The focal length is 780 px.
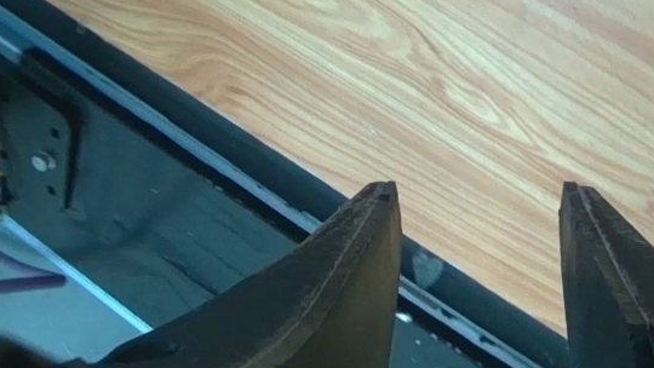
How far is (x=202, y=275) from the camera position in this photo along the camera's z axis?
0.436m

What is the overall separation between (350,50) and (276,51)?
1.57 inches

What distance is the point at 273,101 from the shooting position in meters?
0.359

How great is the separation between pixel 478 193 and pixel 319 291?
225 mm

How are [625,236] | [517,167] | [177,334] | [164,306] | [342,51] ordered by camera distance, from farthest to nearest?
[164,306]
[342,51]
[517,167]
[625,236]
[177,334]

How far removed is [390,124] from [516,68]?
2.57 inches

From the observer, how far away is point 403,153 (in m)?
0.326

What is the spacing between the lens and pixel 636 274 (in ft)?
0.300

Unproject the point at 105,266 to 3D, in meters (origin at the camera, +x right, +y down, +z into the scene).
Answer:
(-0.122, 0.046, 0.484)

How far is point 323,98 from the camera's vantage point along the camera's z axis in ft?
1.116

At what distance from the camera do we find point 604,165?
27.1 centimetres

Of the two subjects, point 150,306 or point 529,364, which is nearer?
point 529,364

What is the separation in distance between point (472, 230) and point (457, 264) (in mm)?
20

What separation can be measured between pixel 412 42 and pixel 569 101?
0.067 meters

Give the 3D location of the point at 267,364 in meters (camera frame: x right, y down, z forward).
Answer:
(-0.005, 0.015, 0.070)

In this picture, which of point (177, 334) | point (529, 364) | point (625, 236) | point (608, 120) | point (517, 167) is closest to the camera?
point (177, 334)

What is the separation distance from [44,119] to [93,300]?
11.9 centimetres

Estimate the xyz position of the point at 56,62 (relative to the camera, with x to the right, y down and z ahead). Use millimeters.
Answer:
(-144, -67, 454)

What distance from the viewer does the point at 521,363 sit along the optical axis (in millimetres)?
349

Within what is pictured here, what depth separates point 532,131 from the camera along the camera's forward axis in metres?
0.284

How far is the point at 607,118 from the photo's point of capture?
262mm

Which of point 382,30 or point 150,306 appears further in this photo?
point 150,306
